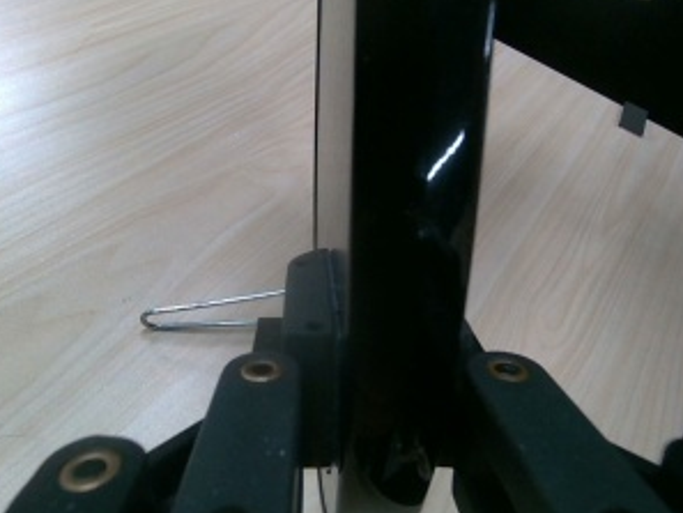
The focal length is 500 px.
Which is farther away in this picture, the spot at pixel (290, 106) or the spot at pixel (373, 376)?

spot at pixel (290, 106)

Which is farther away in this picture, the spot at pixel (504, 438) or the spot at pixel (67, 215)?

spot at pixel (67, 215)

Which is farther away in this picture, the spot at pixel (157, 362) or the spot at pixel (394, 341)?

spot at pixel (157, 362)

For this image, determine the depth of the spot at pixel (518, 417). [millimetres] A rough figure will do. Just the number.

65

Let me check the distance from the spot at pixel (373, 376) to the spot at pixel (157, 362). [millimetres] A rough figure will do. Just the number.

156

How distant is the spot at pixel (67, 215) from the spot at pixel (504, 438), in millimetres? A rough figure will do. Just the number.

232

